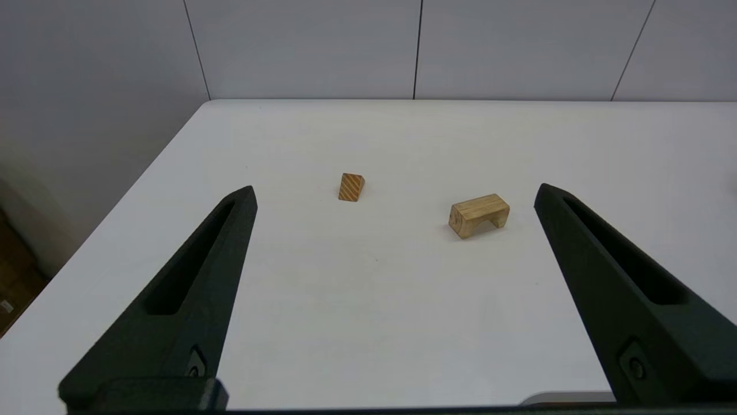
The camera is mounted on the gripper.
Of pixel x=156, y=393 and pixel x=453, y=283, pixel x=453, y=283 is lower.
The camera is 285 millimetres above the work surface.
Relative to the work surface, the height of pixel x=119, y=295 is 0 millimetres.
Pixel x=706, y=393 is 222 millimetres above the work surface.
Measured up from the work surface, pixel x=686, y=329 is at 225 millimetres.
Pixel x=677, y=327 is 225 millimetres above the work surface.
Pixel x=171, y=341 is 223 millimetres above the work surface.
